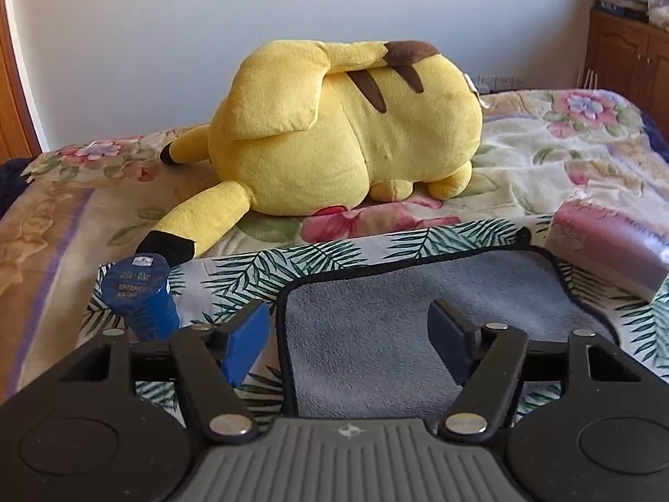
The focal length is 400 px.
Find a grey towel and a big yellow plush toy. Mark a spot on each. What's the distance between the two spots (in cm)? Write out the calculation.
Grey towel: at (354, 338), depth: about 33.3 cm
Big yellow plush toy: at (316, 125), depth: about 47.8 cm
Difference across the image: about 22.1 cm
Depth difference = 47.8 - 33.3 = 14.5 cm
Total distance = sqrt(difference across the image^2 + depth difference^2) = sqrt(22.1^2 + 14.5^2) = 26.4 cm
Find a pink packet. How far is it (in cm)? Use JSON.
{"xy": [593, 236], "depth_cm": 37.7}
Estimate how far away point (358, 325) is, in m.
0.345
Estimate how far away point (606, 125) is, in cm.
76.2
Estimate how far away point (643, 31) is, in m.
1.139
